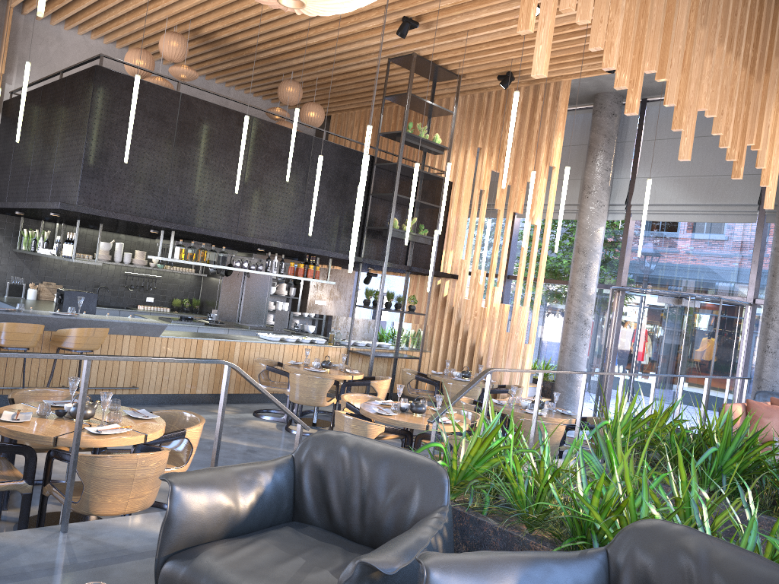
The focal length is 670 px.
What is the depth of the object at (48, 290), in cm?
1211.0
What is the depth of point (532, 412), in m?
7.667
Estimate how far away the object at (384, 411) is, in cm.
639.2
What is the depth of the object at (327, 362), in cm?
948.5
